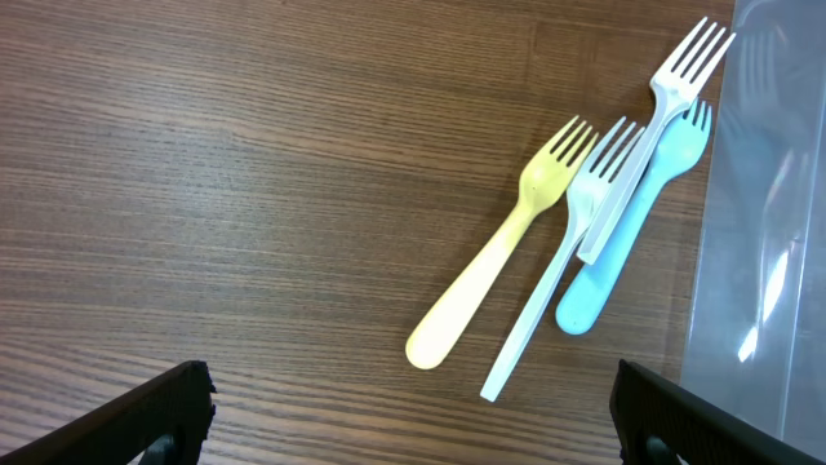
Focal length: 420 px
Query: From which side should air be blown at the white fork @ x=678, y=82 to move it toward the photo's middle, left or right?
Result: right
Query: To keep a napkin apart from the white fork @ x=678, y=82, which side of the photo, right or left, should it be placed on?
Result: left
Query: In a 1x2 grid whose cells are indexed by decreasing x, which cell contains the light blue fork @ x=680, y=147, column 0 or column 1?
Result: column 0
